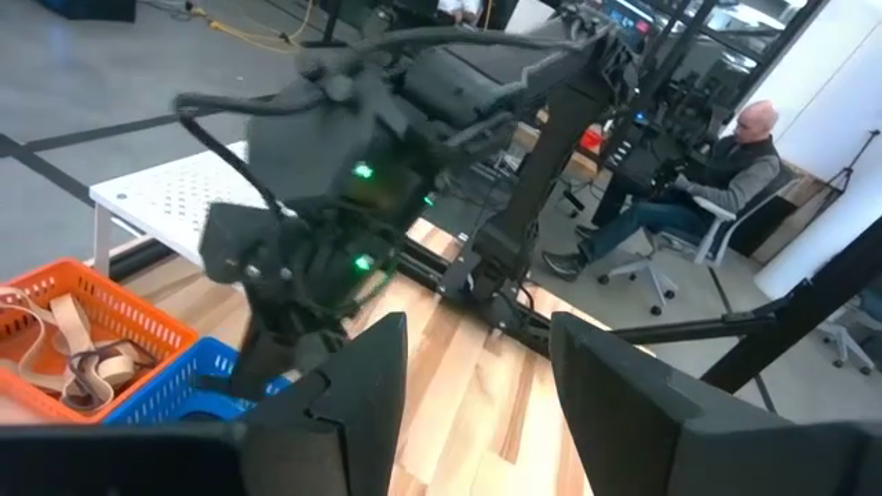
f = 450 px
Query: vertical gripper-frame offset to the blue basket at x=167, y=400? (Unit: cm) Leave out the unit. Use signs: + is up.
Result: -20.0
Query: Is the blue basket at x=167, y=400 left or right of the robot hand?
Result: left
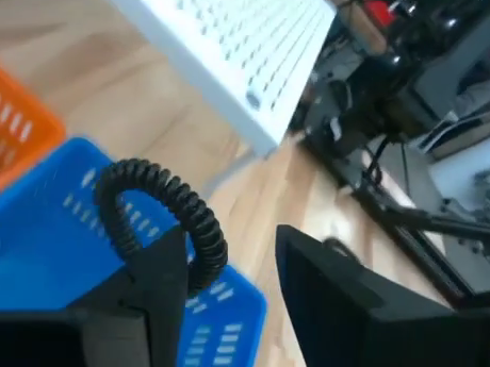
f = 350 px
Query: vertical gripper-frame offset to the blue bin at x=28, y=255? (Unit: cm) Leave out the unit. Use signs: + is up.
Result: -5.3
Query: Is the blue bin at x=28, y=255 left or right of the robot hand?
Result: left
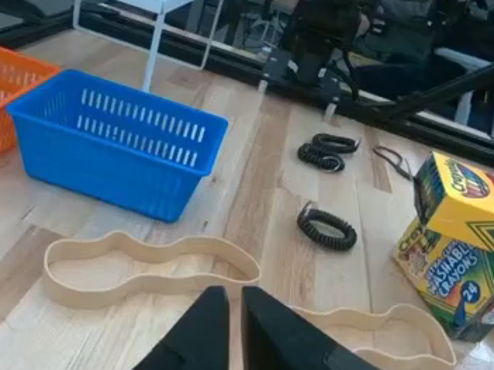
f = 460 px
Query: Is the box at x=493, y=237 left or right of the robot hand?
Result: right
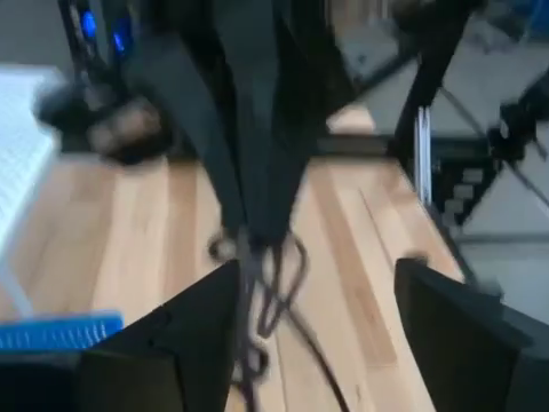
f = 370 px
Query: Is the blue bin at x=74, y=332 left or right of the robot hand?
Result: left
